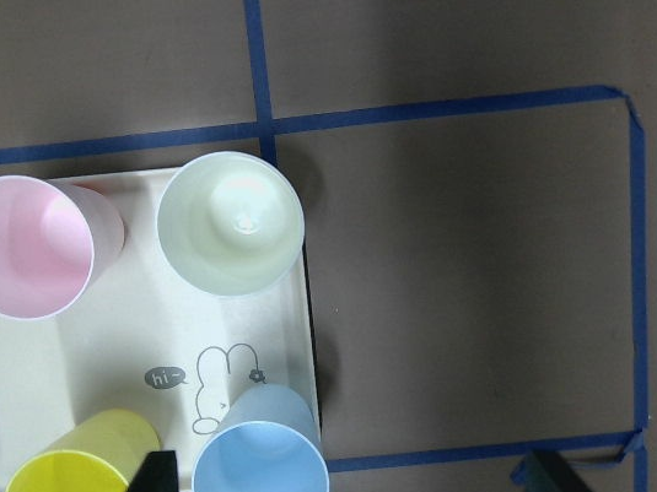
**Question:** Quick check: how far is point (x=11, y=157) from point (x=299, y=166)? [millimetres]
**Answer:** 188 mm

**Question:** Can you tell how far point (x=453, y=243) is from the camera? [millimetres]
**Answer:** 384 mm

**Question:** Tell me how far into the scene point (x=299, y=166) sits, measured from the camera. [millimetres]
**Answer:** 374 mm

